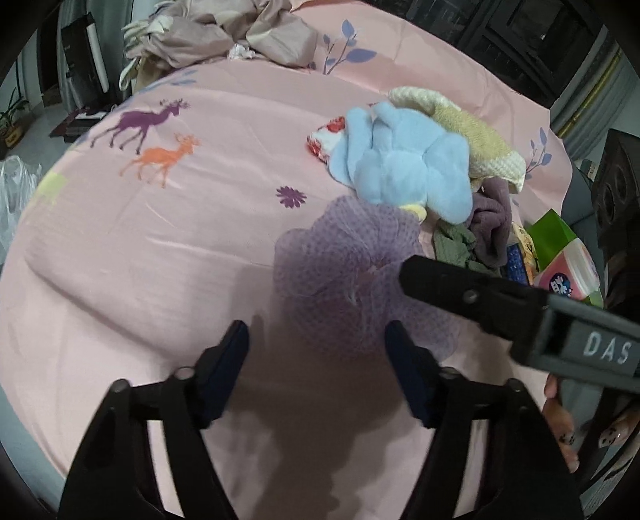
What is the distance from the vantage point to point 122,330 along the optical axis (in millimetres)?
101

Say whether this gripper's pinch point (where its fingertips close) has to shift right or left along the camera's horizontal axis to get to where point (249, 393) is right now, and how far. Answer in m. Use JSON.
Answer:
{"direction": "left", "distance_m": 0.036}

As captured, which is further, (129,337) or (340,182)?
(340,182)

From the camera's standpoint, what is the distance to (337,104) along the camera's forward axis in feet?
0.963

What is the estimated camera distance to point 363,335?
13.4cm

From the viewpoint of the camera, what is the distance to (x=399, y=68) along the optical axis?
14.65 inches

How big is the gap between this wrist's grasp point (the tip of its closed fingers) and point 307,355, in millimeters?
19

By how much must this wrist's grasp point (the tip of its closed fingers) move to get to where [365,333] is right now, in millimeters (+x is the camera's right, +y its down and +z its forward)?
(26, 6, 3)

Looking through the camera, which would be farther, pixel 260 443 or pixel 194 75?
pixel 194 75

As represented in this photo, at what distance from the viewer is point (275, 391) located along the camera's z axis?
11.6 centimetres

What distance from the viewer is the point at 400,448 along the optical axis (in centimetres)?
11.7

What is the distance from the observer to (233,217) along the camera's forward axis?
160 millimetres

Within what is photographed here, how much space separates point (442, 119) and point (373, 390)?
0.203 m

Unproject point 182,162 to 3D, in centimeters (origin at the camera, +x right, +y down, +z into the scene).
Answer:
(-11.4, -8.3, 16.8)

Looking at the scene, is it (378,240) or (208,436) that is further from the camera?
(378,240)

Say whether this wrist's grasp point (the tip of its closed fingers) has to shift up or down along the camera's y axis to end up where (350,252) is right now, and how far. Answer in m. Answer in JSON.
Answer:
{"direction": "up", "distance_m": 0.040}

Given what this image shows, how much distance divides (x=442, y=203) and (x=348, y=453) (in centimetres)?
17.9

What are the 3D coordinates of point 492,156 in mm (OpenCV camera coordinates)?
(161, -99, 172)

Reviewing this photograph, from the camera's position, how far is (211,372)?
0.073 meters

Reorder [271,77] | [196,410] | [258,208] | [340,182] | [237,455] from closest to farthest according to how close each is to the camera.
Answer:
[196,410], [237,455], [258,208], [340,182], [271,77]

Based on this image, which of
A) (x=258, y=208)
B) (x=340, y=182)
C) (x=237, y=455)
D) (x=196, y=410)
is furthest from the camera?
(x=340, y=182)

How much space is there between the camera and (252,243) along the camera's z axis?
0.155 metres

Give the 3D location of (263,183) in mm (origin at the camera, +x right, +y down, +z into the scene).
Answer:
(-44, -62, 182)

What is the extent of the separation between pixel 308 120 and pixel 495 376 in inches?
12.88

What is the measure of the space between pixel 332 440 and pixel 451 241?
6.93 inches

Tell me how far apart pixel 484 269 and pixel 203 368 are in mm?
221

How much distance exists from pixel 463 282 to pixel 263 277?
0.359 ft
